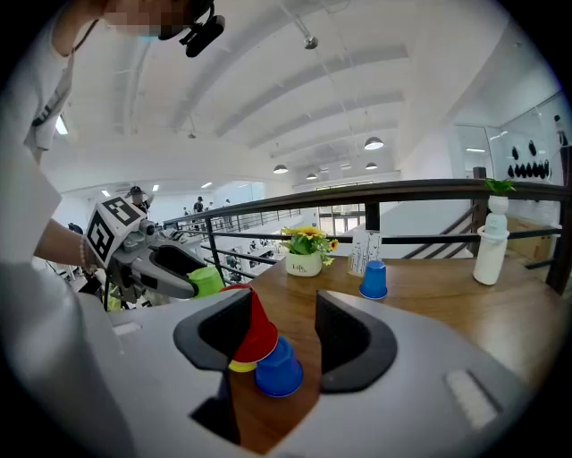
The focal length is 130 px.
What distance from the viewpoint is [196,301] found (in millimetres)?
70

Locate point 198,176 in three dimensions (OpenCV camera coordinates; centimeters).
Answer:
(-269.9, -152.5, 378.1)

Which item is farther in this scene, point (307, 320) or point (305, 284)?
point (305, 284)

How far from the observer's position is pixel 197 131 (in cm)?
310.6

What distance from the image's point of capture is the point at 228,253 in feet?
3.885

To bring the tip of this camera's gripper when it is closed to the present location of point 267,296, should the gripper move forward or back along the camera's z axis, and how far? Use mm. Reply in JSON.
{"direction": "forward", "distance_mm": 245}

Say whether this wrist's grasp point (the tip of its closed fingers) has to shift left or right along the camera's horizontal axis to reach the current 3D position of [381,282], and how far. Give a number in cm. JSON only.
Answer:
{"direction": "right", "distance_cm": 23.9}

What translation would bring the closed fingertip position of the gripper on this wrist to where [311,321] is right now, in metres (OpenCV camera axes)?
(0.066, 0.152, 0.139)

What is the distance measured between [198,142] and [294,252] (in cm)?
477.0

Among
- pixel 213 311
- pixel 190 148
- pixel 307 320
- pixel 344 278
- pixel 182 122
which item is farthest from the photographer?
pixel 190 148

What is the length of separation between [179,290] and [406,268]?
0.575m

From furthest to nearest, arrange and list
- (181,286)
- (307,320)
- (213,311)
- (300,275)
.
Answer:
(300,275) > (307,320) > (181,286) > (213,311)

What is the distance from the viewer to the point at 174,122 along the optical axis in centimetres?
241.5

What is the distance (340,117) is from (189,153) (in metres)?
4.679

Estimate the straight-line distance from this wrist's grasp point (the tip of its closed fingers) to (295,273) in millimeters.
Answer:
351

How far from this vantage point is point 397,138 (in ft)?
11.156

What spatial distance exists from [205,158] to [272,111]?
250.6cm

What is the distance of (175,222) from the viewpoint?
2142mm

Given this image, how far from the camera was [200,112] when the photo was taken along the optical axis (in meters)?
2.470

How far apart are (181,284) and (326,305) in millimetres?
177

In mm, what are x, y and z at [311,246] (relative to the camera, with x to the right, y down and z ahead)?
(89, 70, 417)

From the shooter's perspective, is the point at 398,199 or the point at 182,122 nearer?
the point at 398,199

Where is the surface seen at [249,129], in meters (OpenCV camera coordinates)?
(-1.047, -2.975, 3.654)

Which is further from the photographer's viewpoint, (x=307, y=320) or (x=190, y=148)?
(x=190, y=148)

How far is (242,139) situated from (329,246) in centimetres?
503.9

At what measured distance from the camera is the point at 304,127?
12.310ft

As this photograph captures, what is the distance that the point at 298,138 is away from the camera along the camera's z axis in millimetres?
4309
